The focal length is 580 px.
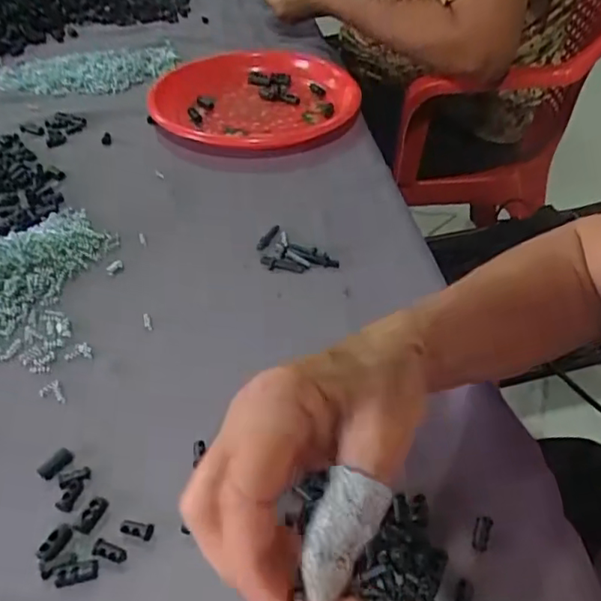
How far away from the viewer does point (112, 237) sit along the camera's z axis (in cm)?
47.9

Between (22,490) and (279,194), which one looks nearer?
(22,490)

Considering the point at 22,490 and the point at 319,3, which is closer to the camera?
the point at 22,490

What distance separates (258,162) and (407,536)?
0.39 meters

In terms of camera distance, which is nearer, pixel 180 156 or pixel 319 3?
pixel 180 156

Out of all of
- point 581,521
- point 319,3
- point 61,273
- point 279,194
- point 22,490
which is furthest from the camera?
point 319,3

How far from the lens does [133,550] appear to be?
0.968ft

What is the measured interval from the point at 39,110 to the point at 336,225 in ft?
1.25

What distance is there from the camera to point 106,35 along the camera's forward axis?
77.7 centimetres

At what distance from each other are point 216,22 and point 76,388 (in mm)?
656

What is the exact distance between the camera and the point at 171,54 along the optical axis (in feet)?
2.43

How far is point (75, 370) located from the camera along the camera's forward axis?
0.38 metres

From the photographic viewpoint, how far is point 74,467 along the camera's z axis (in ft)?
1.07

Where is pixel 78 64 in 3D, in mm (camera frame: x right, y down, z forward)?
(-268, -285, 701)

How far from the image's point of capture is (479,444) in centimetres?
31.9

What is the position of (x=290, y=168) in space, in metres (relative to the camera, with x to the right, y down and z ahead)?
(-0.010, -0.129, 0.569)

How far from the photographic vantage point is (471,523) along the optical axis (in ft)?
0.99

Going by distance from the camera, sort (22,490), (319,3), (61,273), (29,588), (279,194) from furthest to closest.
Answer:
(319,3) > (279,194) > (61,273) > (22,490) > (29,588)

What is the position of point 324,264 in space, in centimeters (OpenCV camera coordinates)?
(1.8, -2.8, 45.4)

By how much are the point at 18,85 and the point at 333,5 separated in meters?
0.39

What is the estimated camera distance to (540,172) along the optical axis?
0.93m

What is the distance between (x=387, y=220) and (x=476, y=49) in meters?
0.33

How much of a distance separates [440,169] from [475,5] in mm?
242
